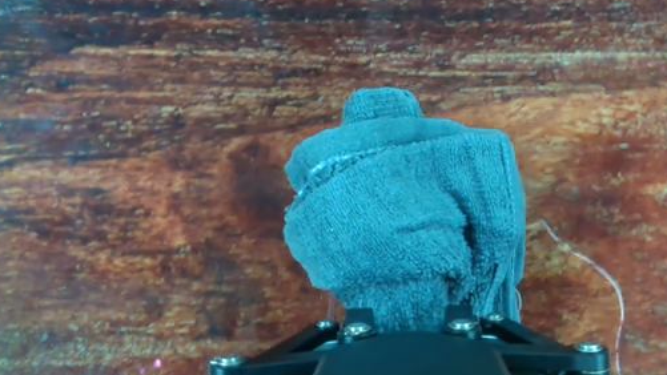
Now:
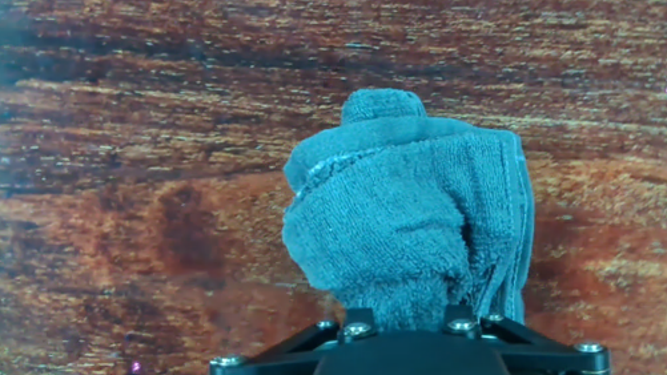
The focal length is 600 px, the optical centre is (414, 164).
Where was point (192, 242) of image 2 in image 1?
[263, 195]
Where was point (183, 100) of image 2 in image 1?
[241, 57]
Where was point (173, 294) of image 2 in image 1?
[250, 247]
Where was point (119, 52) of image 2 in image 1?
[173, 14]
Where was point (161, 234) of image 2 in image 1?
[233, 190]
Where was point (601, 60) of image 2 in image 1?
out of view
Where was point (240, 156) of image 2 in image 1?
[303, 109]
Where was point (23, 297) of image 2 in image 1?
[98, 262]
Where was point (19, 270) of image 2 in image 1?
[91, 236]
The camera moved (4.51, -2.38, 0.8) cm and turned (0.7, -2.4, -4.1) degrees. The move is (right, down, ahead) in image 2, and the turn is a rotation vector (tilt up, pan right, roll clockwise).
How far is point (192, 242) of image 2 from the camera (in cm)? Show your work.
Same point in image 1: (263, 195)
Lens distortion: small
With the camera's turn undone = (263, 195) rotated by (-0.7, 2.4, 4.1) degrees = (287, 192)
Shift in x = 287 - 192 = 95 px
Pixels from centre = 287 - 414 = -127 px
Depth = (focal length * move right - pixels from centre * move ahead) / shift = (600 * 4.51 - (-127) * 0.8) / 95 = (2706 - (-101.6)) / 95 = 2807.6 / 95 = 29.6 cm
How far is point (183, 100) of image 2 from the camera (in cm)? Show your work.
Same point in image 1: (241, 57)
Lens distortion: small
With the camera's turn undone = (241, 57) rotated by (-0.7, 2.4, 4.1) degrees = (276, 55)
Shift in x = 276 - 183 = 93 px
Pixels from centre = 276 - 414 = -138 px
Depth = (focal length * move right - pixels from centre * move ahead) / shift = (600 * 4.51 - (-138) * 0.8) / 93 = (2706 - (-110.4)) / 93 = 2816.4 / 93 = 30.3 cm
